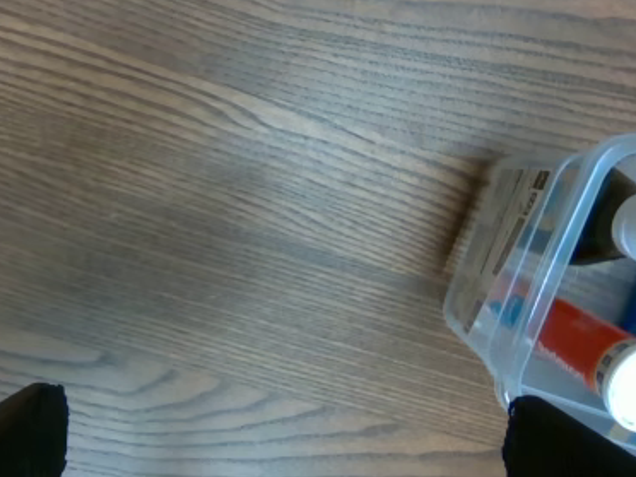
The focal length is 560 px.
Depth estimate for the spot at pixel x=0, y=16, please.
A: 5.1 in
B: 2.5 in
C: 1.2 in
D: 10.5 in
D

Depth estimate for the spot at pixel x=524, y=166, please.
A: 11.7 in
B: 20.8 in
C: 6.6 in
A

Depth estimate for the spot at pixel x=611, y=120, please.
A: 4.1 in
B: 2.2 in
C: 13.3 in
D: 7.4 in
C

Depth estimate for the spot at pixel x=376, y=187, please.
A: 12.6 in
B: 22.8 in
A

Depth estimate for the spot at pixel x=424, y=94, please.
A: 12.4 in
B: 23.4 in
A

